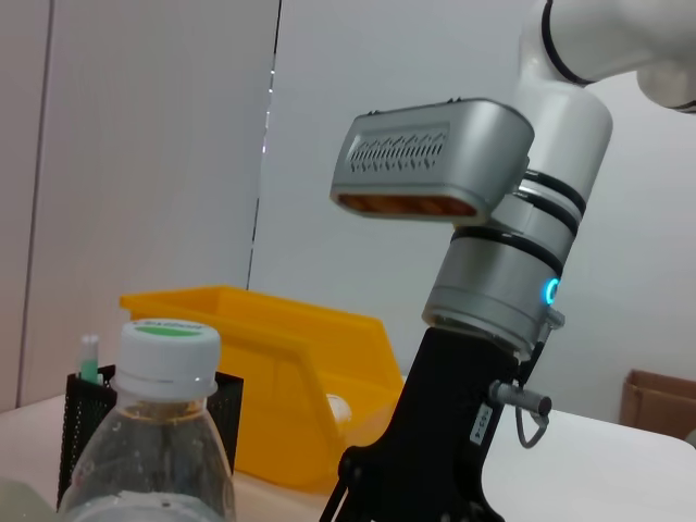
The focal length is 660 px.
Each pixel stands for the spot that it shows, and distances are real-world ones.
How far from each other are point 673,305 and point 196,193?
2.253 m

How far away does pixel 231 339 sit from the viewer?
0.513m

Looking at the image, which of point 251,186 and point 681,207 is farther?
point 681,207

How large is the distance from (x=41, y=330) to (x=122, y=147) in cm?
19.6

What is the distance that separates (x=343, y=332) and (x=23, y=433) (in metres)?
0.281

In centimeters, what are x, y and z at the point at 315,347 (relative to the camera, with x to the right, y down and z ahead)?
(-2.3, 7.9, 62.4)

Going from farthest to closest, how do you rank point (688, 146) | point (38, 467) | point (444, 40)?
point (688, 146)
point (444, 40)
point (38, 467)

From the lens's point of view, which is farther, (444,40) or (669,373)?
(669,373)

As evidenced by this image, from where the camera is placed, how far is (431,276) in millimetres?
892

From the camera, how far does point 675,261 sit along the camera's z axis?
98.88 inches

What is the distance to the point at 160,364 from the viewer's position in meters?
0.201

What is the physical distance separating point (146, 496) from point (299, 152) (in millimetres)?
768

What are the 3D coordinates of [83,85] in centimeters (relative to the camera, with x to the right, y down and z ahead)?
(-23.5, -16.4, 61.2)

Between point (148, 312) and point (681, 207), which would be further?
point (681, 207)

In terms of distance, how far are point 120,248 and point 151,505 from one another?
53.4 cm

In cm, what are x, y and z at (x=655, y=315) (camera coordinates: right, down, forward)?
(120.0, 19.8, 255.2)

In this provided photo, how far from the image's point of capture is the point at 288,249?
951 mm

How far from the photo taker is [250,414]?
51.4 cm

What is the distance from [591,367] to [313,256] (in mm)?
2025

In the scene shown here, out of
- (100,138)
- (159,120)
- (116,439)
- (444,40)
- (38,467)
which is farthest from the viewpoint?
(444,40)

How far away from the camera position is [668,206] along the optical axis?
249.6cm

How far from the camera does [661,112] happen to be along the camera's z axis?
2463mm

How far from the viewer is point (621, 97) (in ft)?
8.215
